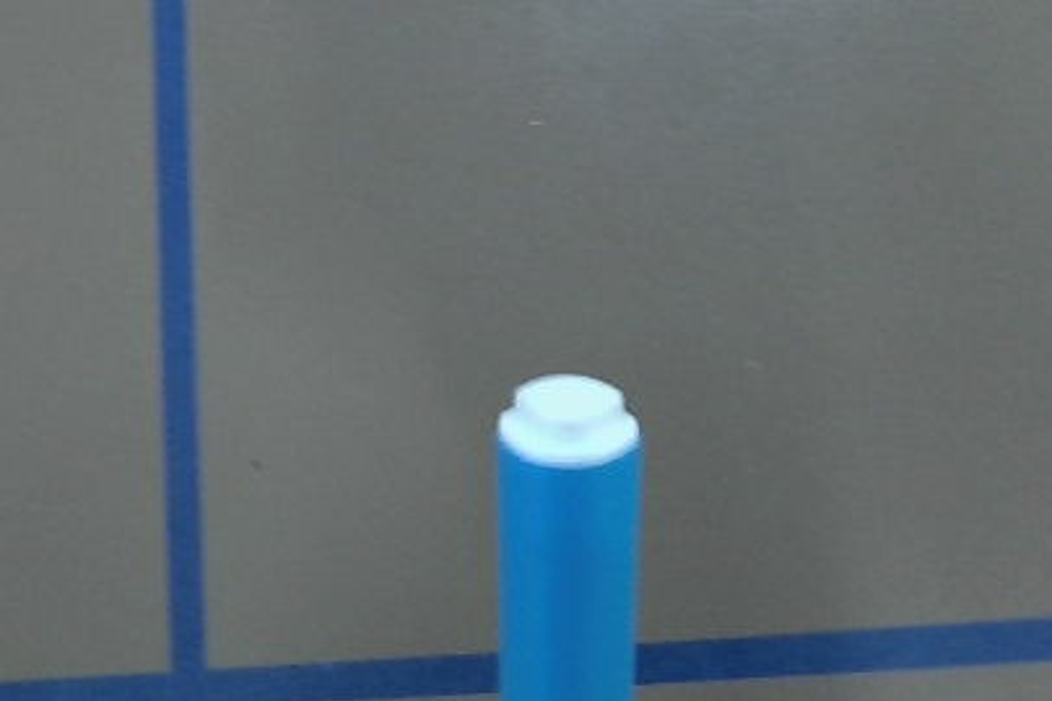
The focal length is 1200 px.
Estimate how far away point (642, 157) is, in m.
0.307
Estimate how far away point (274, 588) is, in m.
0.310
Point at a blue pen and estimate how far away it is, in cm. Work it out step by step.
Pixel: (570, 442)
Opposite edges: (502, 623), (635, 623)
Apparent size = 635 - 502 = 133 px
True size ≈ 1.5 cm
Depth = focal length × true size / apparent size = 1200 × 1.5 / 133 = 13.5 cm
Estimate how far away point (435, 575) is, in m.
0.303
